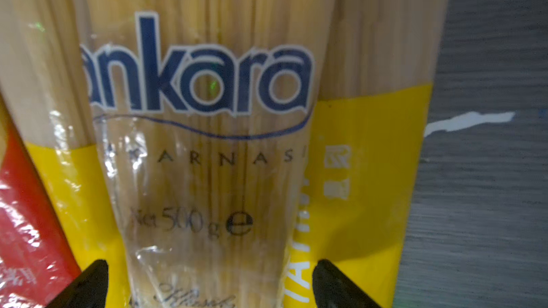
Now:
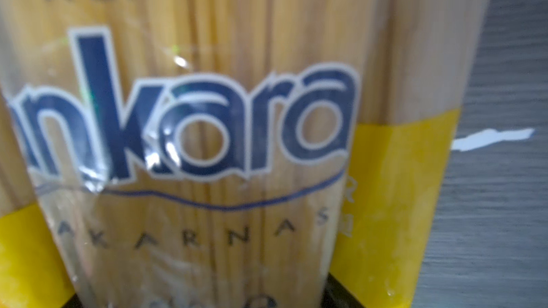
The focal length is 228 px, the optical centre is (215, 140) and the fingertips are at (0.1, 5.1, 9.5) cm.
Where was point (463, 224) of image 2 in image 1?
[454, 201]
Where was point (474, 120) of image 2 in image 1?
[458, 103]
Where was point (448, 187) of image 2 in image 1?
[436, 164]
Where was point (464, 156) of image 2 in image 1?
[450, 136]
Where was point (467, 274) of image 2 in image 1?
[460, 252]
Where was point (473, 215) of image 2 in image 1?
[463, 193]
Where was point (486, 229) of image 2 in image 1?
[476, 207]
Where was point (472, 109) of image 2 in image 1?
[455, 93]
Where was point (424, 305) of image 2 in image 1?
[420, 281]
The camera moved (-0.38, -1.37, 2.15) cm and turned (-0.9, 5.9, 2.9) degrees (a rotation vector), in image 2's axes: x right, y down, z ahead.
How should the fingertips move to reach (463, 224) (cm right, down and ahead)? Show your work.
Match in image 1: (454, 201)
Lens distortion: small
Corrected for the turn = (454, 201) rotated by (0.9, -5.9, -2.9) degrees = (411, 181)
Disparity in x = 411 - 463 = -52 px
Pixels from centre = 411 - 215 = 196 px
Depth = (focal length * move right - pixels from centre * move ahead) / disparity = (228 * (-0.38) - 196 * 2.15) / (-52) = (-86.64 - 421.4) / (-52) = -508.04 / (-52) = 9.8 cm
Right of the camera ≈ 10.6 cm
Down from the camera ≈ 3.4 cm
Offset = (right, down, depth) - fingertips = (10.6, 3.4, 9.8) - (0.1, 5.1, 9.5) = (10.5, -1.7, 0.3) cm
Is that point where the fingertips would close? no
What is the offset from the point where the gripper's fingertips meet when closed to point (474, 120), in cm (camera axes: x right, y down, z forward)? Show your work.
Match in image 1: (458, 103)
Lens distortion: small
Corrected for the turn = (458, 103) rotated by (0.9, -5.9, -2.9) degrees = (411, 92)
Disparity in x = 411 - 474 = -63 px
Pixels from centre = 411 - 215 = 196 px
Depth = (focal length * move right - pixels from centre * move ahead) / disparity = (228 * (-0.38) - 196 * 2.15) / (-63) = (-86.64 - 421.4) / (-63) = -508.04 / (-63) = 8.1 cm
Right of the camera = (x - centre x) * depth / focal length = (474 - 215) * 8.1 / 228 = 9.2 cm
Down from the camera = (y - centre y) * depth / focal length = (120 - 140) * 8.1 / 228 = -0.7 cm
Offset = (right, down, depth) - fingertips = (9.2, -0.7, 8.1) - (0.1, 5.1, 9.5) = (9.1, -5.8, -1.4) cm
Is that point where the fingertips would close? no
